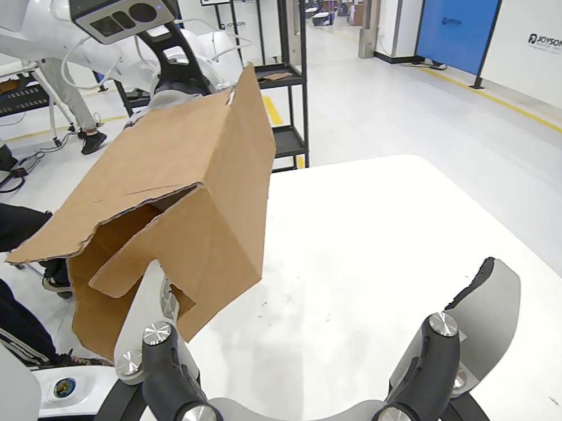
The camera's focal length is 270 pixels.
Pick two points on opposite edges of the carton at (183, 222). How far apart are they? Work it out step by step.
Real span: about 12.4 cm
Edges: (111, 143), (245, 291)
Span in the image = sqrt((245 - 111)^2 + (291 - 143)^2) = 200 px
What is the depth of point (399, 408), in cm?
6.0
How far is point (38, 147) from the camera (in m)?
2.557
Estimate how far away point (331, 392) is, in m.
0.299
